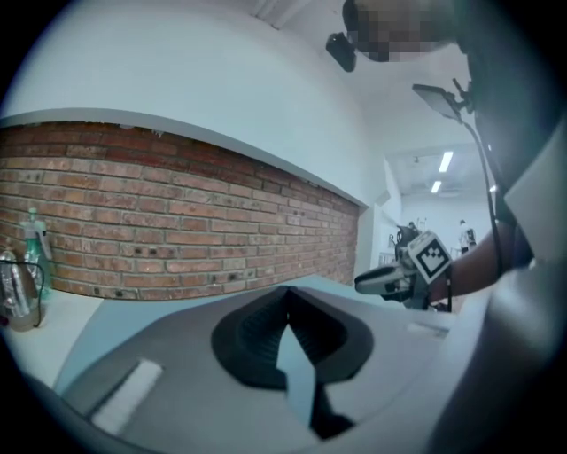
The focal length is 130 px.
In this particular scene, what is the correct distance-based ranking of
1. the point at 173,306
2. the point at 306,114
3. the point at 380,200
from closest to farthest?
the point at 173,306 → the point at 306,114 → the point at 380,200

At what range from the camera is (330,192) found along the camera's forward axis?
1089mm

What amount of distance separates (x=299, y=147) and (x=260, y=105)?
0.917 feet

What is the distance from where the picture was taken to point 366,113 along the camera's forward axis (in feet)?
4.856

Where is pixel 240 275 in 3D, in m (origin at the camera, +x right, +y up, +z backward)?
(-0.207, -0.243, -0.605)

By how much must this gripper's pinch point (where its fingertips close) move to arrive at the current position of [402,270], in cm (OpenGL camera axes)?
(22.9, -3.7, -9.9)

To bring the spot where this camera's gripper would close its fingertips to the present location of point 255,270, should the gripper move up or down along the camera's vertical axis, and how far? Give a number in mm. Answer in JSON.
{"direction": "down", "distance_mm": 178}

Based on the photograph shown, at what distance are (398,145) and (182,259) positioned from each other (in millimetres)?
2234

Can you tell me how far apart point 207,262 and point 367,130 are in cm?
233.4

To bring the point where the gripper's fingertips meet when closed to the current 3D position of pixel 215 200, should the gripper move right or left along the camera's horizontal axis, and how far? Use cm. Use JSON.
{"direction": "left", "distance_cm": 29.5}

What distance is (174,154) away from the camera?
15.86 inches

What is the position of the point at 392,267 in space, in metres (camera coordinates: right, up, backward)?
(0.240, -0.095, -0.244)

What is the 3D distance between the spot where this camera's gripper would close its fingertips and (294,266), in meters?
0.760

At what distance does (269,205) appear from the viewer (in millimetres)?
705

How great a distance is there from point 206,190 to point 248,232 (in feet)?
0.876

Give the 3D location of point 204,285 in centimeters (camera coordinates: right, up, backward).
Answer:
(-34.0, -26.3, -49.6)

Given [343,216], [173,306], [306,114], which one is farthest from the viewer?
[343,216]

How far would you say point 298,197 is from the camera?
2.757 ft

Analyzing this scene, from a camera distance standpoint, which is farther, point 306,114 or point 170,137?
point 306,114

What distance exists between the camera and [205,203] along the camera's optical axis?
502mm

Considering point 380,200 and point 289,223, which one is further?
point 380,200

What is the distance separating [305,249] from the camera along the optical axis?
0.895m

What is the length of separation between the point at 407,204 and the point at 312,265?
600.1cm

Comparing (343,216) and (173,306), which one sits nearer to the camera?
(173,306)

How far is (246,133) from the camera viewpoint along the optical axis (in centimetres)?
45.8

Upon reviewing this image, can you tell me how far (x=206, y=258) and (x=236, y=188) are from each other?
0.334 meters

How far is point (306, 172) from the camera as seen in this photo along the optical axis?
70.4cm
